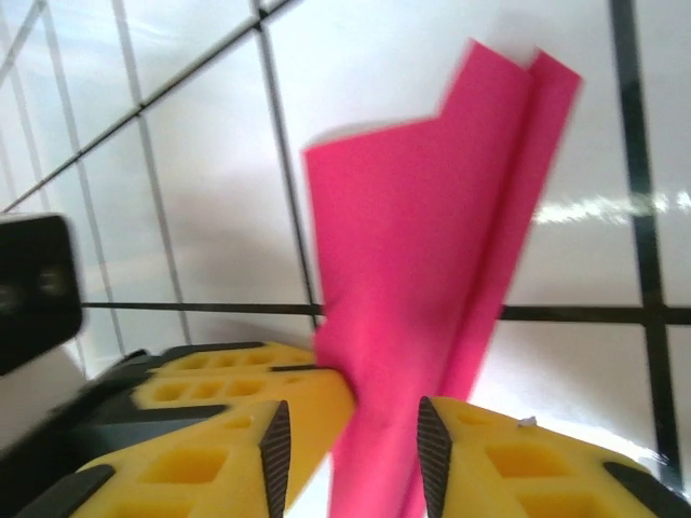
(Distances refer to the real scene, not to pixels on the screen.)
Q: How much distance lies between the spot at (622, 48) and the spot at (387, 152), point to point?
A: 2.2 inches
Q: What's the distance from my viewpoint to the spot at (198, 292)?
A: 8.1 inches
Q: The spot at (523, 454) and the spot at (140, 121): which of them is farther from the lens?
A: The spot at (140, 121)
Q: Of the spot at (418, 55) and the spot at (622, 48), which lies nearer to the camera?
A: The spot at (622, 48)
